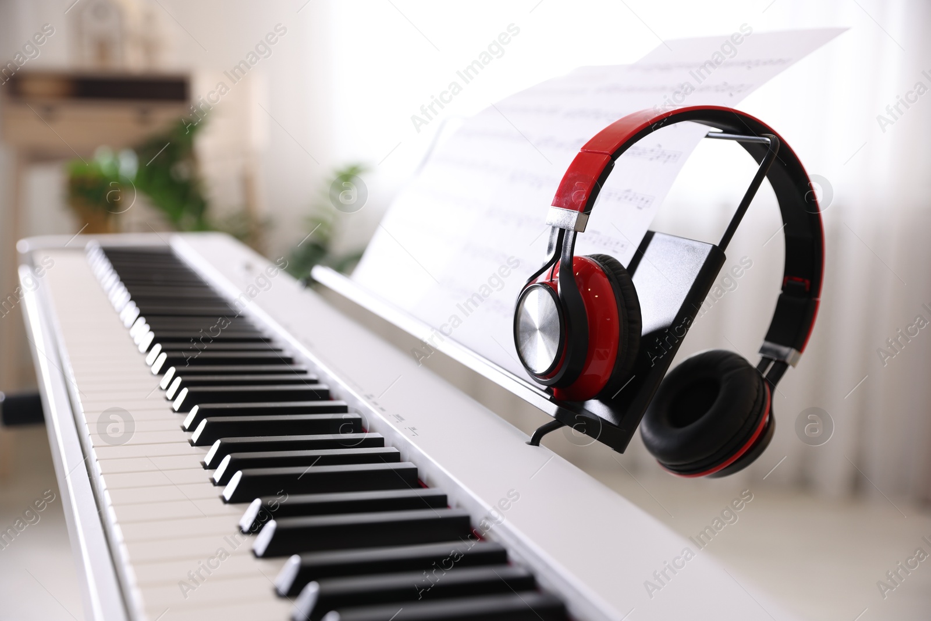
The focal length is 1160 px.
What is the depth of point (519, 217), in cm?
61.3
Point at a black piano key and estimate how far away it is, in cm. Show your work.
Location: (384, 561)
Edge pixels: (274, 578), (505, 550)
Size in the image = √((505 − 274)² + (578 − 550)²) = 233 px
True size ≈ 8.6 cm
Distance from the camera = focal length × true size ÷ size in the image = 1160 × 8.6 ÷ 233 = 42.8 cm
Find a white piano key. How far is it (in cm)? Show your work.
Location: (207, 560)
Edge pixels: (134, 572), (285, 560)
Size in the image = √((285 − 134)² + (572 − 560)²) = 151 px
True size ≈ 5.6 cm
Distance from the camera = focal length × true size ÷ size in the image = 1160 × 5.6 ÷ 151 = 43.0 cm
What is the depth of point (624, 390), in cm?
50.7
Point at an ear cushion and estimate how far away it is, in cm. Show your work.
Location: (626, 325)
Edge pixels: (614, 258), (620, 388)
Size in the image = √((620 − 614)² + (388 − 258)²) = 130 px
True size ≈ 5.6 cm
Distance from the camera = focal length × true size ÷ size in the image = 1160 × 5.6 ÷ 130 = 50.0 cm
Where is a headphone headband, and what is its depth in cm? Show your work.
Location: (780, 178)
Edge pixels: (597, 134), (822, 274)
Size in the image = √((822 − 597)² + (274 − 134)²) = 265 px
True size ≈ 12.9 cm
Distance from the camera = focal length × true size ÷ size in the image = 1160 × 12.9 ÷ 265 = 56.5 cm
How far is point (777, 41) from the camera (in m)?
0.565
